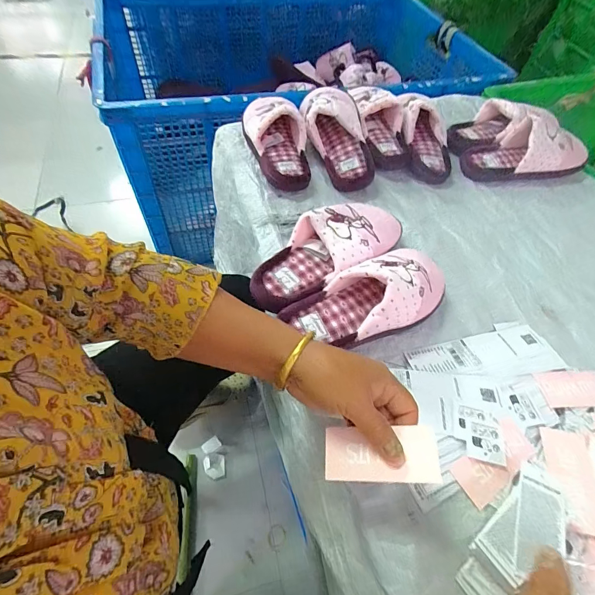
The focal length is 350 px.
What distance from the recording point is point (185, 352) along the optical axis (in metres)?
0.334

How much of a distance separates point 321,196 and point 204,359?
34.8 centimetres

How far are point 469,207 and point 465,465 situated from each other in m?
0.424

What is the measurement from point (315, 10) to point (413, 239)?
1.185 m

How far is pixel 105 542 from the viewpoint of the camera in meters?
0.238

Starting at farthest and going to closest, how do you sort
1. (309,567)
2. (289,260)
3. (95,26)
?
(95,26) → (309,567) → (289,260)

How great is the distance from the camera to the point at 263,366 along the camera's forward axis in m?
0.317

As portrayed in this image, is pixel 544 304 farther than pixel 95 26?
No

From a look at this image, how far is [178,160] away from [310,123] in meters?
0.368

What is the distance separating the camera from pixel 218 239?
0.863m

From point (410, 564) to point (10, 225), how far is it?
41.5 centimetres

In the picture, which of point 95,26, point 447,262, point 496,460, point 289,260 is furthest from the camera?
point 95,26

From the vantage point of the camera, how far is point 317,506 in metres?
0.439

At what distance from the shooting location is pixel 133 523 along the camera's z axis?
270 millimetres

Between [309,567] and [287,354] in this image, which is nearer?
[287,354]

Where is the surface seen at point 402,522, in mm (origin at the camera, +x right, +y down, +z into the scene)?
(98, 209, 333)

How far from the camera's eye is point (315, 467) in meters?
0.435

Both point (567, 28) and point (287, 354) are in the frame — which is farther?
point (567, 28)

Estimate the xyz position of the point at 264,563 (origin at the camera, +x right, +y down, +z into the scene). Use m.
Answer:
(-0.067, 0.545, 0.729)

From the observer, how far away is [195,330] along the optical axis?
315mm

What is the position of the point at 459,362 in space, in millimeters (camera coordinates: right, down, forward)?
(197, 79, 431)

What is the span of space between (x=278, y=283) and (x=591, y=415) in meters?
0.393

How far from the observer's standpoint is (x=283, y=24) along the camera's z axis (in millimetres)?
1232
